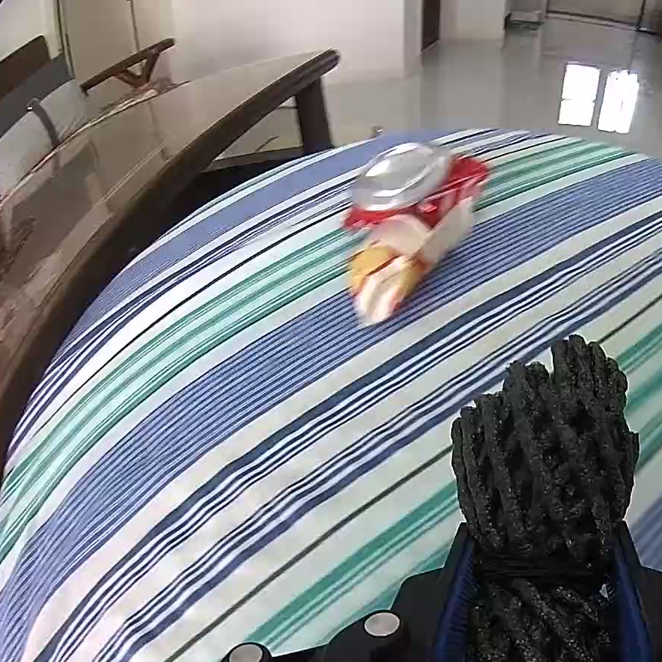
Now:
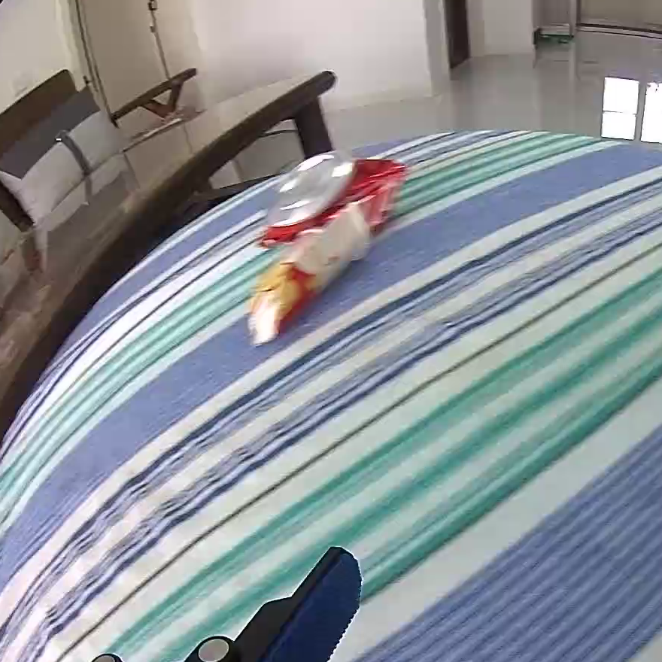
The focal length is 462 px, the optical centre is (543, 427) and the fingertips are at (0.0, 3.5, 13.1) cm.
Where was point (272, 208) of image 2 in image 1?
[361, 192]
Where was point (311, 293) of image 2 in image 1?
[422, 278]
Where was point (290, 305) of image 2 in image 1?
[408, 289]
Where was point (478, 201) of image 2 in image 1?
[548, 202]
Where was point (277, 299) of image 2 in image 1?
[392, 282]
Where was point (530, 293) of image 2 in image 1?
[619, 297]
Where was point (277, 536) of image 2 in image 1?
[446, 508]
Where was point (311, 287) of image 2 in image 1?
[424, 273]
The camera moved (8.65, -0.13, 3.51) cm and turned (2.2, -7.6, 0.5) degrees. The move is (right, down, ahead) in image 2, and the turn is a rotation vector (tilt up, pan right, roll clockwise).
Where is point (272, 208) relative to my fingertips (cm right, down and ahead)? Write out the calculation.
In image 1: (361, 192)
Lens distortion: too large to triangulate
Depth by eye ≈ 22.1 cm
Right of the camera ≈ -16.5 cm
Down from the camera ≈ -13.3 cm
Offset = (right, down, depth) − fingertips = (-16.5, -13.3, 22.1) − (0.0, 3.5, 13.1) = (-16.5, -16.8, 9.0) cm
Between the fingers? no
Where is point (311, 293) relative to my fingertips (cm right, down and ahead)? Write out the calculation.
In image 1: (422, 278)
Lens distortion: too large to triangulate
Depth by eye ≈ 21.1 cm
Right of the camera ≈ -12.1 cm
Down from the camera ≈ -7.0 cm
Offset = (right, down, depth) − fingertips = (-12.1, -7.0, 21.1) − (0.0, 3.5, 13.1) = (-12.1, -10.5, 8.0) cm
Between the fingers? no
